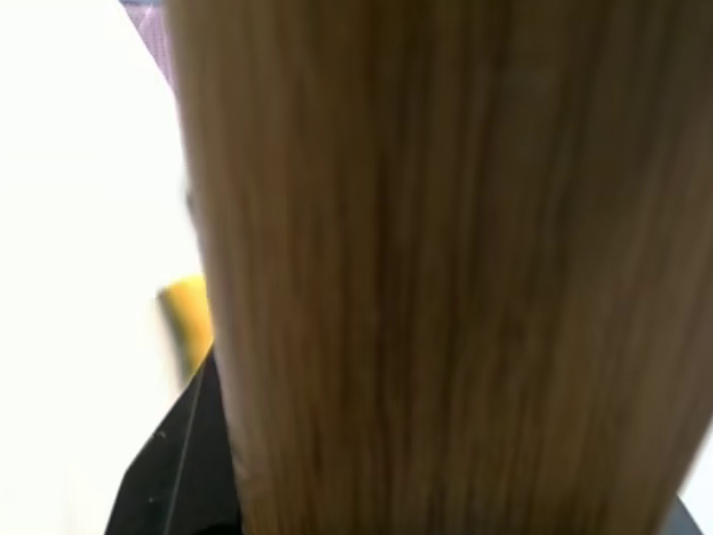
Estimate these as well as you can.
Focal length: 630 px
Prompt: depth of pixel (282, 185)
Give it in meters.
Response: 0.04

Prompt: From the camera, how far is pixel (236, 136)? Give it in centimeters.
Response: 4

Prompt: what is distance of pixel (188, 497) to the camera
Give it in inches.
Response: 2

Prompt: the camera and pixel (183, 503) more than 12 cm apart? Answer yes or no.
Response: no

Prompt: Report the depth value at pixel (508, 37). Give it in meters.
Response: 0.04

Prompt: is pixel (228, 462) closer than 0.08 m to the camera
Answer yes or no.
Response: yes

